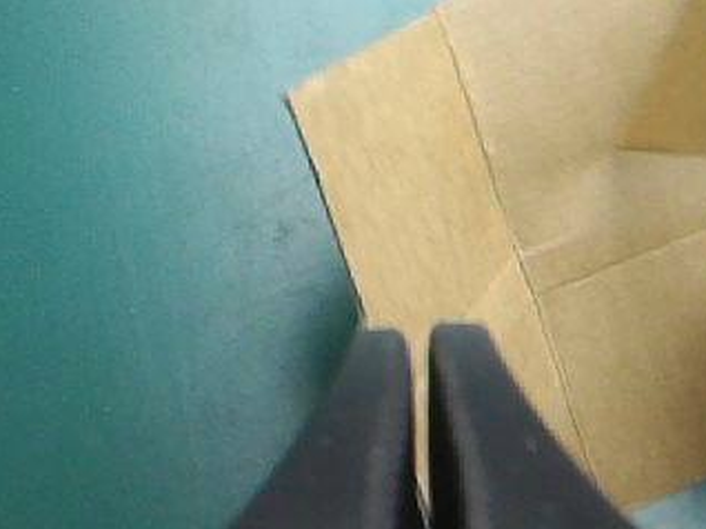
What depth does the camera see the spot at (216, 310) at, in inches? Around 14.8 in.
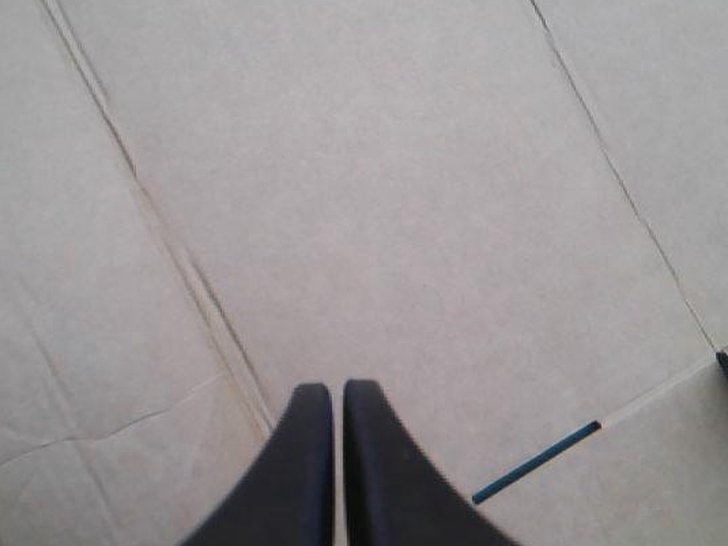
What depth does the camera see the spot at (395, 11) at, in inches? Around 10.5 in.
